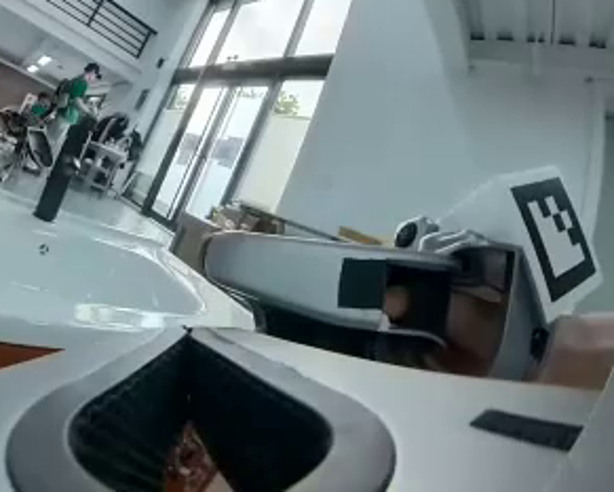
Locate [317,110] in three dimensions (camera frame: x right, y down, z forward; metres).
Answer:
(0.153, -1.268, 2.958)

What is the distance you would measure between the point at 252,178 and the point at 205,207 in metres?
0.742

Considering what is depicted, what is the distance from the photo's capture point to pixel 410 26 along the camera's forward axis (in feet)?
8.582

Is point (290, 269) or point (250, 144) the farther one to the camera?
point (250, 144)

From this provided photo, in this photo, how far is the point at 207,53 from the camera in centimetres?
446.3

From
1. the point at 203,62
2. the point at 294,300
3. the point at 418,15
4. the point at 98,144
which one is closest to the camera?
the point at 294,300

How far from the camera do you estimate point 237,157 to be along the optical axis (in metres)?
3.778

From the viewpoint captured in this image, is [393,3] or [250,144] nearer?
[393,3]

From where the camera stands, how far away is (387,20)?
273.1 cm

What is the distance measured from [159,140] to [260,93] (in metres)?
2.026

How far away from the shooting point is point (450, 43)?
2096 mm

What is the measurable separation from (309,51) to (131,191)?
3576 mm

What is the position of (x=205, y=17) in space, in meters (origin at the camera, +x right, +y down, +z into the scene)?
(-1.598, -4.154, 4.680)

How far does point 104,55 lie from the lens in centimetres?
423.2

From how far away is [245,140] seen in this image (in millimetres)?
3719

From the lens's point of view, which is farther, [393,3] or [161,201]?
[161,201]

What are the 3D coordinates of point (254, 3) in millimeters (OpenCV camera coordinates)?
(-586, -3850, 4191)

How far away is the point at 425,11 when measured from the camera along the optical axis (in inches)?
100.83

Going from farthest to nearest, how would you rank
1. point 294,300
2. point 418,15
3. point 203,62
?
point 203,62 > point 418,15 > point 294,300

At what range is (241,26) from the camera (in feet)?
13.933

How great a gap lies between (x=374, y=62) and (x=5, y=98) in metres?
7.817

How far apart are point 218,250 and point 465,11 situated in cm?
273.4

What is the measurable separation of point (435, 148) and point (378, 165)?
0.454 m
